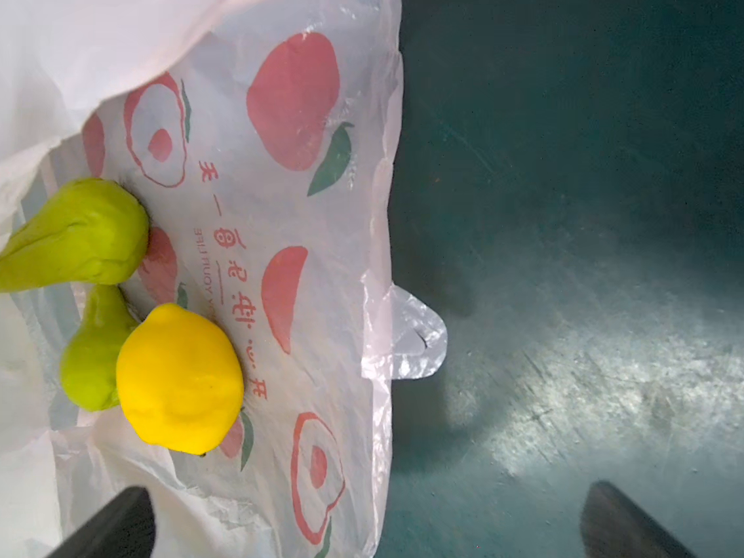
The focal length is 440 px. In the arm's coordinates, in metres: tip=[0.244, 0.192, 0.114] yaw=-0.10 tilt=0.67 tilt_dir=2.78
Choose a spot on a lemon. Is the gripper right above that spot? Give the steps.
Lemon: at (179, 378)
Going straight down, the gripper lands at: (514, 330)
Gap right in the image ≈ -0.170 m
Gap up in the image ≈ -0.058 m
Image right, in the arm's axes = (cos(yaw), sin(yaw)) = (cos(-0.10), sin(-0.10)) = (0.995, -0.100)
Image up, in the arm's axes = (-sin(yaw), cos(yaw)) = (0.100, 0.995)
Move = gap right · image right + gap up · image up = -0.170 · (0.995, -0.100) + (-0.058) · (0.100, 0.995) = (-0.175, -0.041) m
New position = tip + move = (0.244, 0.192) + (-0.175, -0.041) = (0.069, 0.151) m
Length of the move = √((-0.175)² + (-0.041)²) = 0.180 m
Lined up (within 0.02 m)? 0.180 ≥ 0.02, so no
